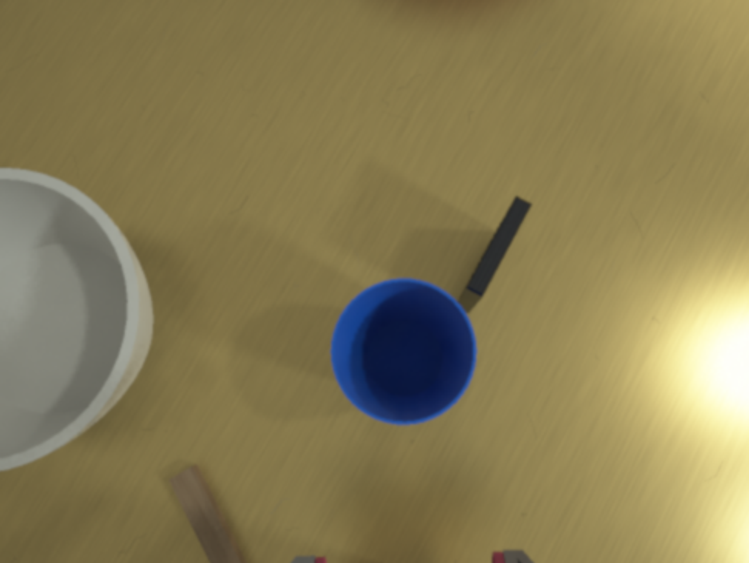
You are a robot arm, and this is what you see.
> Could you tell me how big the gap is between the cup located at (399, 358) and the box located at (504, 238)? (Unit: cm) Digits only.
0.8
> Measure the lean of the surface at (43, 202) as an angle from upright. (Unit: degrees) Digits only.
16
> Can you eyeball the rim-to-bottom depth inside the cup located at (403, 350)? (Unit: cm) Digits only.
6.2
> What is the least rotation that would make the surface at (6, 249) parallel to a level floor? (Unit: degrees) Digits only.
69
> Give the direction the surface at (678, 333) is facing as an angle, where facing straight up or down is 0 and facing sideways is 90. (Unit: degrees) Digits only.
0
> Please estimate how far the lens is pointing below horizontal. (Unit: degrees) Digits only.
80
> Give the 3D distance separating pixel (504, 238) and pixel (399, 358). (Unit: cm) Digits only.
7.3
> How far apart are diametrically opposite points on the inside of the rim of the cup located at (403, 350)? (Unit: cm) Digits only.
4.4
